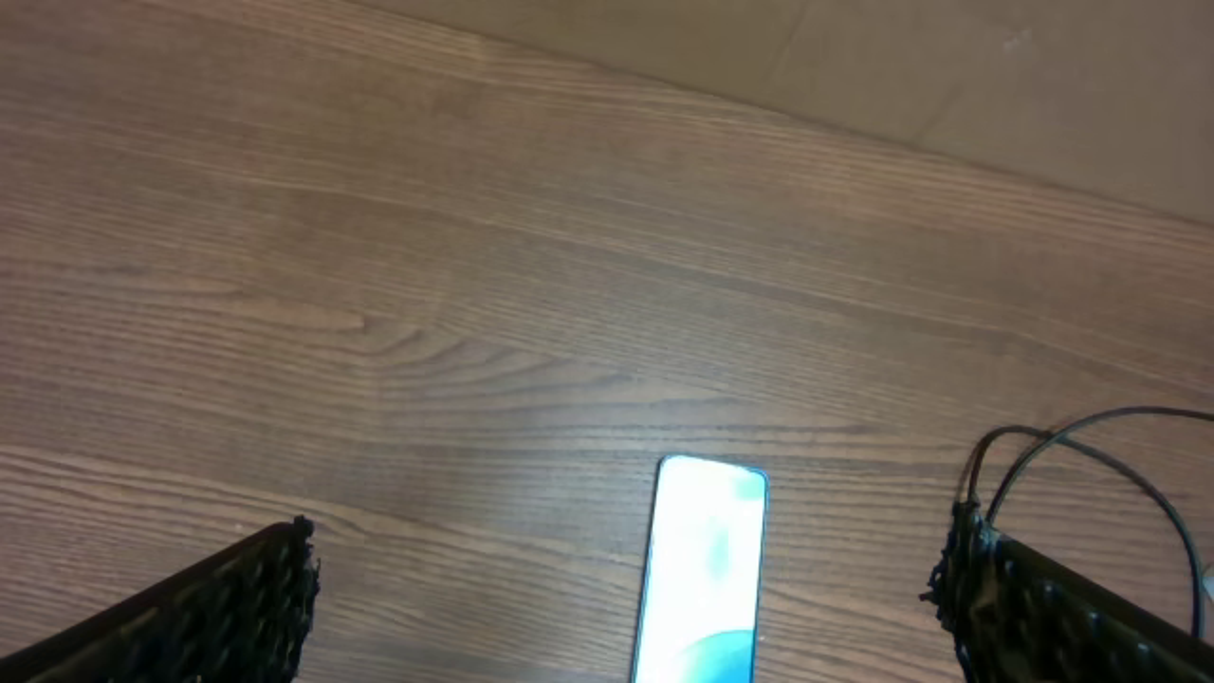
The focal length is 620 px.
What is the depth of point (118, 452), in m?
0.373
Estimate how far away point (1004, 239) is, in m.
0.523
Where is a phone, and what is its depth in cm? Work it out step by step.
Location: (697, 625)
Opposite edges: (648, 567), (759, 580)
Span in pixels = √((759 - 648)² + (580 - 567)²) = 112 px
Real span ≈ 7.4 cm
Distance from the camera = focal length · real span / span in pixels = 620 · 7.4 / 112 = 41.0 cm
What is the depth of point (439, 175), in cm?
46.1
